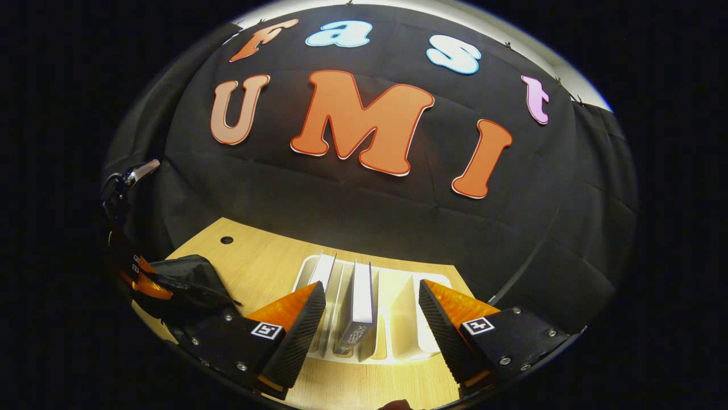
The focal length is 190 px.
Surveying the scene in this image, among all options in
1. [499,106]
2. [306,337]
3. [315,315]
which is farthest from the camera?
[499,106]

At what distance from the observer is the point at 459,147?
45.2 cm

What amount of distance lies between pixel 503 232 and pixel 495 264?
228 millimetres

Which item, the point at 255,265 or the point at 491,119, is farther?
the point at 255,265

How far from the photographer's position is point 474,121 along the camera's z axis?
1.319 ft

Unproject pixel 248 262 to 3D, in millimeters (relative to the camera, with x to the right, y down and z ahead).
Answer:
(-375, 189, 480)

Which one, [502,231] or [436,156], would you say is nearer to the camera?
[436,156]

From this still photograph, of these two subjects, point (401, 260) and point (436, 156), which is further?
point (401, 260)

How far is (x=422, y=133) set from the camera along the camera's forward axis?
1.449 feet

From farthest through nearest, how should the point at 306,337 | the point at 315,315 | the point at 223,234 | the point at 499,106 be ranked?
1. the point at 223,234
2. the point at 499,106
3. the point at 315,315
4. the point at 306,337

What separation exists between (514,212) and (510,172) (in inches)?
7.64

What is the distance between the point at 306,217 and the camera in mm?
621

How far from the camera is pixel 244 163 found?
522 mm

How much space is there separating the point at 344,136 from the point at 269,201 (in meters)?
0.37

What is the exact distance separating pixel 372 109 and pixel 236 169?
52.1cm

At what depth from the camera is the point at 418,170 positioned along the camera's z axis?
502mm

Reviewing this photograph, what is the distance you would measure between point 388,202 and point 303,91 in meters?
0.47

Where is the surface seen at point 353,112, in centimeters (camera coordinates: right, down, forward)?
(-3.3, -29.5, 42.2)

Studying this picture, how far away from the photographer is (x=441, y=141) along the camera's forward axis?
44.9 centimetres

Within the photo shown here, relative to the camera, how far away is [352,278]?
286mm

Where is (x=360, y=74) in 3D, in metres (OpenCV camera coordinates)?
(-0.015, -0.420, 0.367)

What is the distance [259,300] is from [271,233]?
37.2cm

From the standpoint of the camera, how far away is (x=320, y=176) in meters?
0.54
